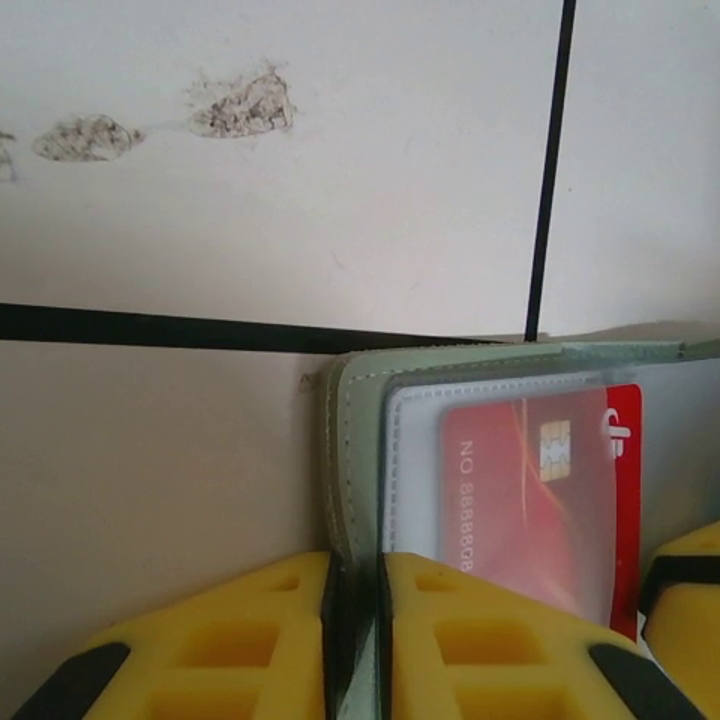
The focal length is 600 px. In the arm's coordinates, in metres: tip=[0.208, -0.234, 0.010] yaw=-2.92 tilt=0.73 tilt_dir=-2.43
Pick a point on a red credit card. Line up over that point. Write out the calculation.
Red credit card: at (521, 483)
Where the gripper would land: (358, 579)
Error right in the picture ~ 0.032 m
Error up in the picture ~ 0.010 m
Picture right, in the arm's axes = (cos(yaw), sin(yaw)) = (cos(-2.92), sin(-2.92)) = (-0.976, -0.220)
Picture up, in the arm's axes = (-sin(yaw), cos(yaw)) = (0.220, -0.976)
Move = error right * picture right + error up * picture up = 0.032 * (-0.976, -0.220) + 0.010 * (0.220, -0.976) = (-0.029, -0.017) m
New position = tip + move = (0.208, -0.234) + (-0.029, -0.017) = (0.179, -0.251) m
Length of the move = sqrt((-0.029)**2 + (-0.017)**2) = 0.034 m
Lined up already (within 0.02 m)? 0.034 >= 0.02, so no
